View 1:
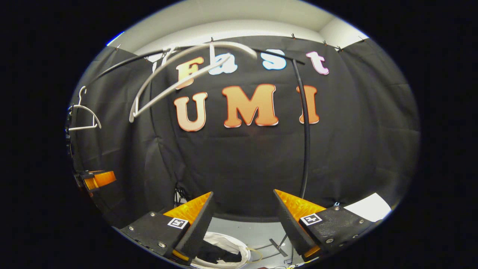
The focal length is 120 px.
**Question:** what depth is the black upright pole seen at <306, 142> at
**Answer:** Roughly 0.339 metres

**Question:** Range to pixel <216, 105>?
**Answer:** Roughly 0.856 metres

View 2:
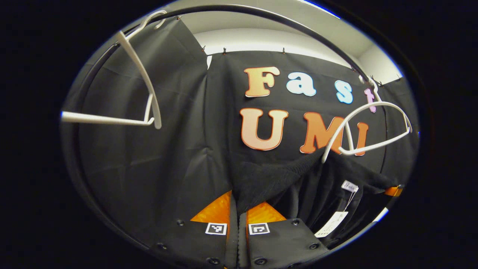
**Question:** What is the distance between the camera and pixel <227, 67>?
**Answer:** Roughly 0.953 metres

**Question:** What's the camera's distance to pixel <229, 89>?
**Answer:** Roughly 0.894 metres

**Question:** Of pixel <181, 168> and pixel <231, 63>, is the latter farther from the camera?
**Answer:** Yes

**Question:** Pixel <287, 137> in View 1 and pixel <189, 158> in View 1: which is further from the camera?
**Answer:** Pixel <189, 158> in View 1

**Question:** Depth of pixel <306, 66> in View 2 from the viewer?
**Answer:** Roughly 0.809 metres

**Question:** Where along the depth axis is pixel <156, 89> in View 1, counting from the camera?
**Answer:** Roughly 0.908 metres

